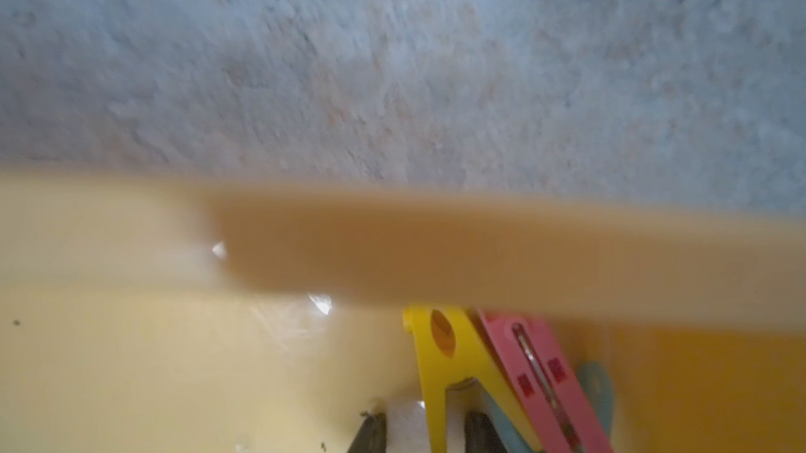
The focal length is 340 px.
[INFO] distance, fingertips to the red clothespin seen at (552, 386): 3.9cm
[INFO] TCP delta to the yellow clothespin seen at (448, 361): right 0.5cm, then up 2.5cm, then back 0.2cm
